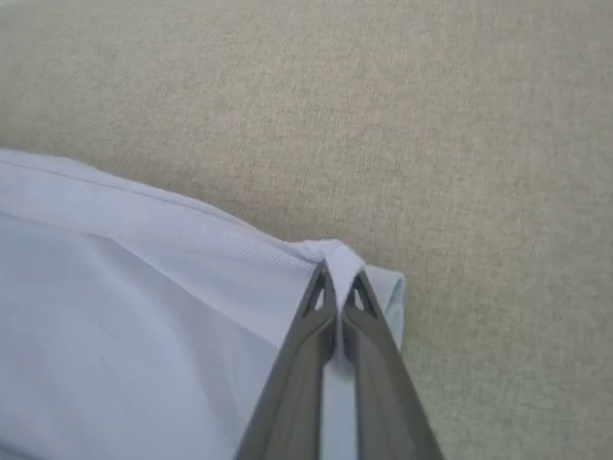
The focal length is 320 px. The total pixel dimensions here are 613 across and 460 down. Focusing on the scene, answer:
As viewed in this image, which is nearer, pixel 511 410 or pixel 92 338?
pixel 511 410

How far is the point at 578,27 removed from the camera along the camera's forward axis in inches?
6.48

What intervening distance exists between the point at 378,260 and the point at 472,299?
0.04 meters

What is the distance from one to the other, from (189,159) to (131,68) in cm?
10.7

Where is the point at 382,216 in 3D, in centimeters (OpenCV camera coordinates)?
(3.8, -0.6, 15.4)

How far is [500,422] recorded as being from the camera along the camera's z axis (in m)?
0.12

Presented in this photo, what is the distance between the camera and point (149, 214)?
169 mm

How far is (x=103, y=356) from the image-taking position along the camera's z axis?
6.65 inches

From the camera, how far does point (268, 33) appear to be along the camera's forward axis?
0.22 m

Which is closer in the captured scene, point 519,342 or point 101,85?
point 519,342

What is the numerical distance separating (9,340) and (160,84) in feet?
0.59

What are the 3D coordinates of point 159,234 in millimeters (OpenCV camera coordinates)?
(-75, 2, 170)

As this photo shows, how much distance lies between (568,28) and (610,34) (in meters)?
0.02

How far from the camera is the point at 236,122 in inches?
7.71

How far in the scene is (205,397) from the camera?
5.77 inches

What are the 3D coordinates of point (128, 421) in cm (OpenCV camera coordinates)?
(-8.4, 9.1, 15.5)

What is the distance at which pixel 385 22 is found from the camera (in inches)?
7.88

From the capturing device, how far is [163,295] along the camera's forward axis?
169 mm

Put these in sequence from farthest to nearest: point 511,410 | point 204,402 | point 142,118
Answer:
1. point 142,118
2. point 204,402
3. point 511,410

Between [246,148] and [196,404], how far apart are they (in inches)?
5.25

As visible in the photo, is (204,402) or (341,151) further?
(341,151)

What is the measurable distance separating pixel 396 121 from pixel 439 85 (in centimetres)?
3.5

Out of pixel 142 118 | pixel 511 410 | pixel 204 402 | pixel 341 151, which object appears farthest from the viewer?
pixel 142 118
